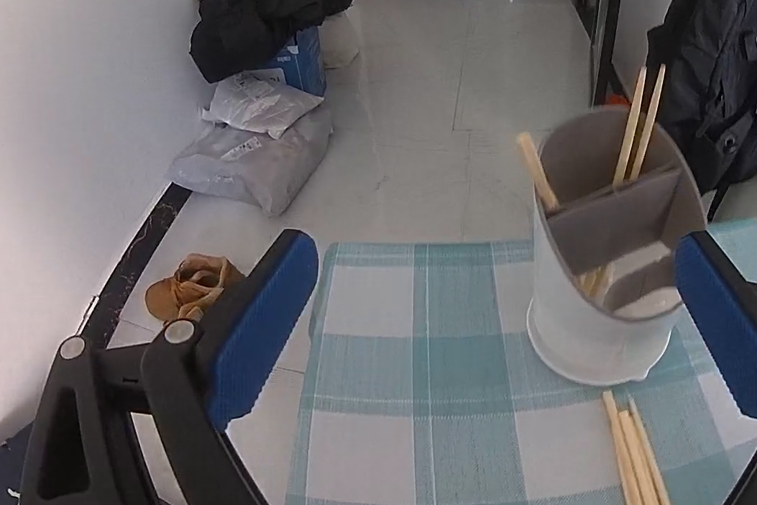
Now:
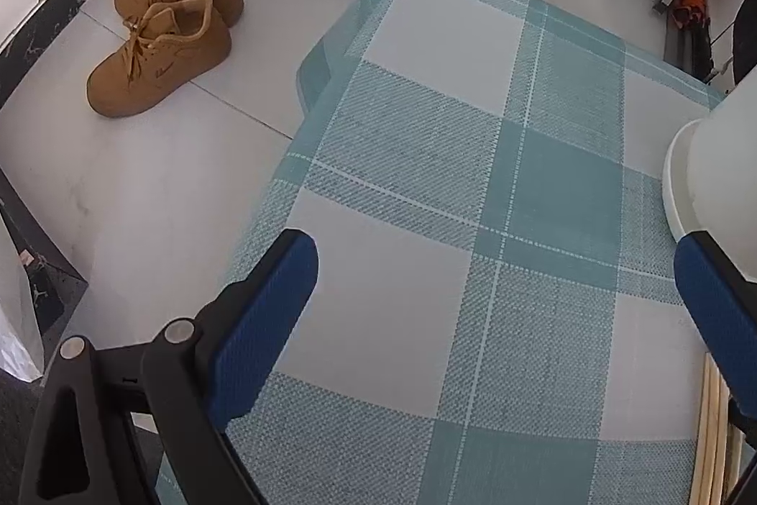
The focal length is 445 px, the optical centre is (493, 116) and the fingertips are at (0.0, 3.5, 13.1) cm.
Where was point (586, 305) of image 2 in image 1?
[494, 426]
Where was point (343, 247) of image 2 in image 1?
[342, 433]
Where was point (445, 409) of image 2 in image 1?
[420, 499]
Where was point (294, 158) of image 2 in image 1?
[305, 397]
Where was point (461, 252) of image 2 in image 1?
[407, 418]
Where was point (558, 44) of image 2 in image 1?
[441, 271]
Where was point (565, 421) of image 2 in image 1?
[498, 493]
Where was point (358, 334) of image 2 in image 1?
[361, 472]
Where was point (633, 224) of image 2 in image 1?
[517, 367]
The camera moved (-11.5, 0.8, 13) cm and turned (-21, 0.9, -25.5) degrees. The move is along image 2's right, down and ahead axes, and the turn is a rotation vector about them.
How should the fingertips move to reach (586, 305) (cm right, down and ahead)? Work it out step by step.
Same point in image 1: (494, 426)
Lens distortion: too large to triangulate
Depth ~ 18.0 cm
Right of the camera ~ 4.1 cm
Down from the camera ~ 8.3 cm
Offset = (right, down, depth) - fingertips = (4.1, 8.3, 18.0) - (0.0, 3.5, 13.1) = (4.1, 4.8, 4.9) cm
Between the fingers? no
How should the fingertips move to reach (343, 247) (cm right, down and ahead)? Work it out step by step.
Same point in image 1: (342, 433)
Lens distortion: too large to triangulate
Depth ~ 15.7 cm
Right of the camera ~ -5.7 cm
Down from the camera ~ 5.0 cm
Offset = (right, down, depth) - fingertips = (-5.7, 5.0, 15.7) - (0.0, 3.5, 13.1) = (-5.7, 1.5, 2.6) cm
Between the fingers? no
